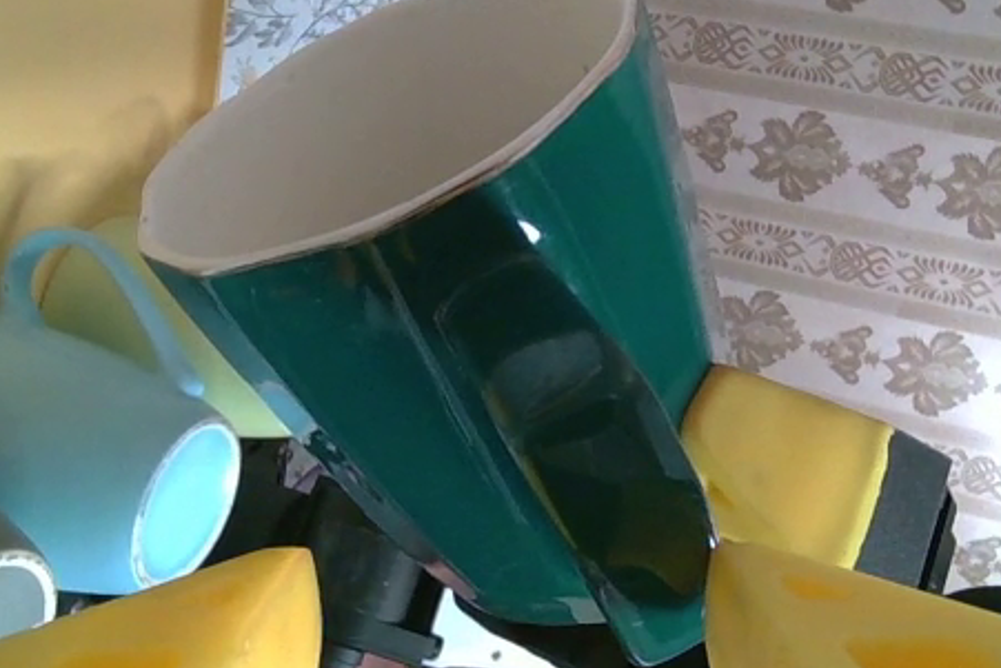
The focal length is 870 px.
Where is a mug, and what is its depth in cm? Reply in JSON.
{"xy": [445, 245], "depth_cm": 10.6}
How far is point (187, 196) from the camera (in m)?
0.141
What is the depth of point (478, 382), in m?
0.106
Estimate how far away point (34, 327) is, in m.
0.295
